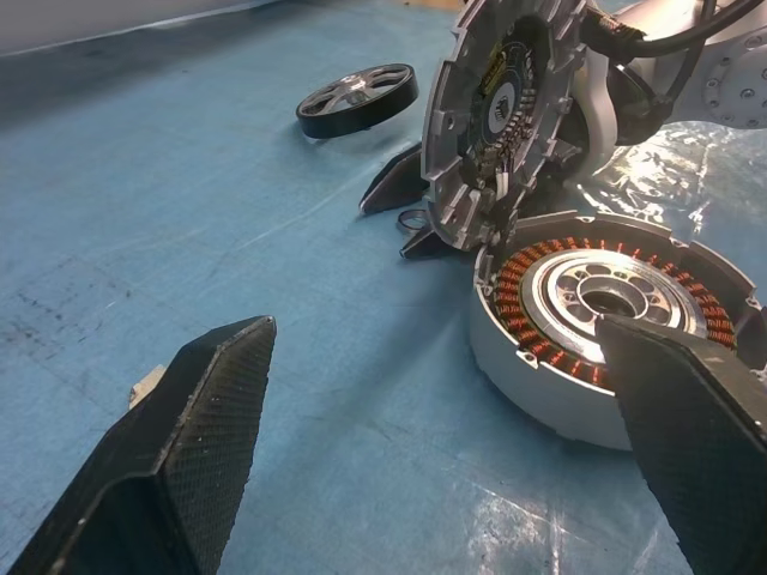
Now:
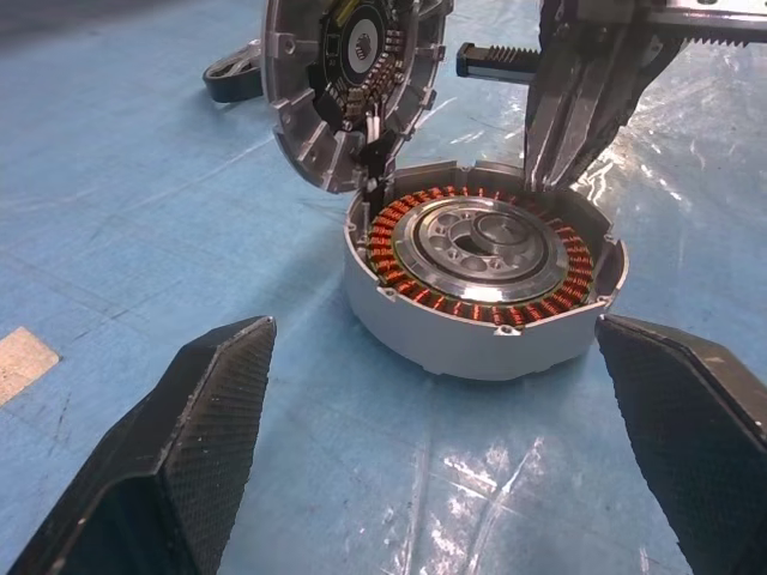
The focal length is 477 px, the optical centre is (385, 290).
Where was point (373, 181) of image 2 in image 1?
[497, 234]
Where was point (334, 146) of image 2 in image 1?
[470, 205]
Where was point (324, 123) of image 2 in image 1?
[465, 186]
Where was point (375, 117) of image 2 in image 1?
[504, 173]
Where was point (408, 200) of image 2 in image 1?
[529, 252]
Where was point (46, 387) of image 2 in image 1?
hidden
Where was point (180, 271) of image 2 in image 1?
[297, 312]
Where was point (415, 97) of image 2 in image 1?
[539, 149]
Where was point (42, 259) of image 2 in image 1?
[168, 296]
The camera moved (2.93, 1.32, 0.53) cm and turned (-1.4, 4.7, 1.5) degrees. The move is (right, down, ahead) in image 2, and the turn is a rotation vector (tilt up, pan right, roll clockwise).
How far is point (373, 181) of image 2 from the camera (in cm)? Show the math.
Match in image 1: (497, 234)
Lens distortion: small
Corrected for the turn = (497, 234) rotated by (1.4, -4.7, -1.5) degrees = (455, 221)
Shift in x = 455 − 373 = 82 px
Pixels from centre = 455 − 385 = 70 px
Depth = (focal length × move right − pixels from centre × move ahead) ÷ shift = (477 × 2.93 − 70 × 0.53) ÷ 82 = (1397.61 − 37.1) ÷ 82 = 1360.51 ÷ 82 = 16.6 cm
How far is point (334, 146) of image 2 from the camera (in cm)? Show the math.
Match in image 1: (470, 205)
Lens distortion: small
Corrected for the turn = (470, 205) rotated by (1.4, -4.7, -1.5) degrees = (428, 192)
Shift in x = 428 − 334 = 94 px
Pixels from centre = 428 − 385 = 43 px
Depth = (focal length × move right − pixels from centre × move ahead) ÷ shift = (477 × 2.93 − 43 × 0.53) ÷ 94 = (1397.61 − 22.79) ÷ 94 = 1374.82 ÷ 94 = 14.6 cm
